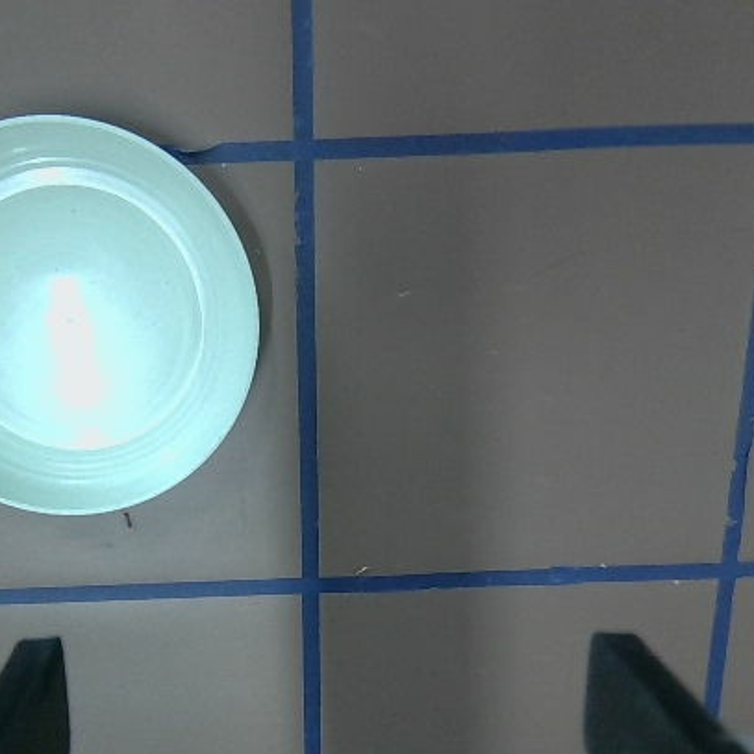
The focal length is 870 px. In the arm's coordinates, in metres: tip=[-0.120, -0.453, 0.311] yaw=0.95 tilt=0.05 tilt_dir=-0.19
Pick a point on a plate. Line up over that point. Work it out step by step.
Plate: pixel (60, 325)
Spot straight below the gripper: (285, 369)
Gap right in the image ≈ -0.117 m
Gap up in the image ≈ 0.027 m
Image right, in the arm's axes = (cos(yaw), sin(yaw)) = (cos(0.95), sin(0.95)) = (0.582, 0.813)
Image up, in the arm's axes = (-sin(yaw), cos(yaw)) = (-0.813, 0.582)
Move = gap right × image right + gap up × image up = -0.117 × (0.582, 0.813) + 0.027 × (-0.813, 0.582) = (-0.090, -0.079) m
Target = tip + move = (-0.120, -0.453) + (-0.090, -0.079) = (-0.210, -0.532) m
Distance to move = √((-0.090)² + (-0.079)²) = 0.120 m
Already lined up (within 0.02 m)? 0.120 ≥ 0.02, so no
